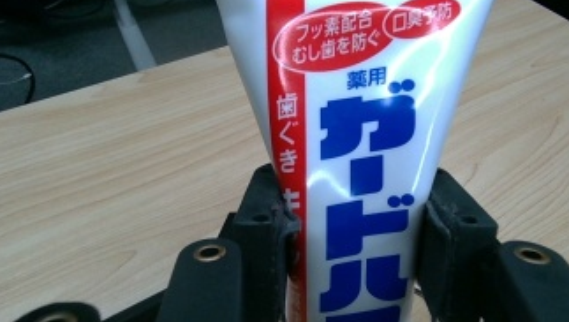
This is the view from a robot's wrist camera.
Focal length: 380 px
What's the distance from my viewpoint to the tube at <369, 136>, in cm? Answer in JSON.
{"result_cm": 7.7}
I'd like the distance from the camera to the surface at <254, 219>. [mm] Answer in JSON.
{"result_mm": 78}
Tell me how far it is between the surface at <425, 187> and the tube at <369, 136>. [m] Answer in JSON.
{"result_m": 0.018}
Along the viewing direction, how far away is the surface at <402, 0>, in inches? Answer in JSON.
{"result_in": 2.8}
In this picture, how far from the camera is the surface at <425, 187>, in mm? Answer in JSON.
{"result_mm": 81}
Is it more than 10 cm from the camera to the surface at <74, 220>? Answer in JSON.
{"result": true}
